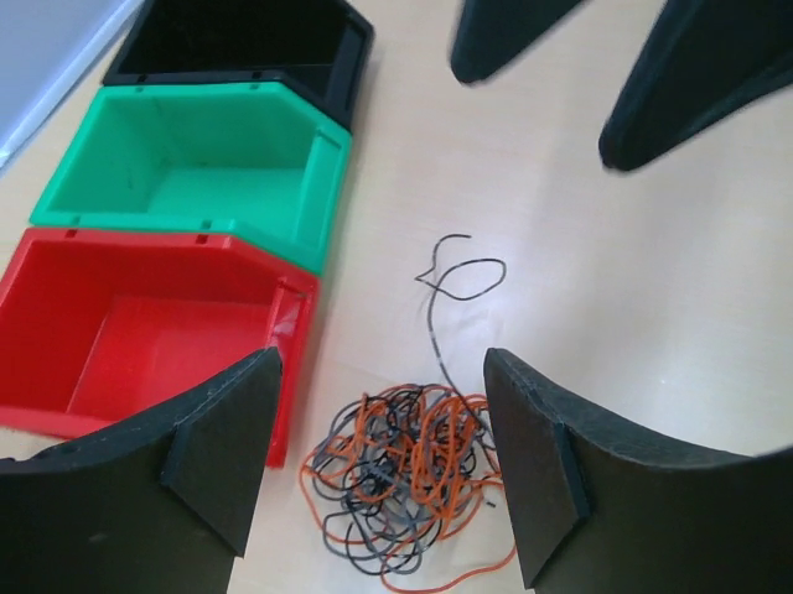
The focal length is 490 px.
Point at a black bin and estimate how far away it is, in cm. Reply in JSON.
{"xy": [310, 46], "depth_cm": 42.5}
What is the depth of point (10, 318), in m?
0.283
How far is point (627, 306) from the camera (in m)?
0.310
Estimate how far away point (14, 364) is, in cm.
28.6
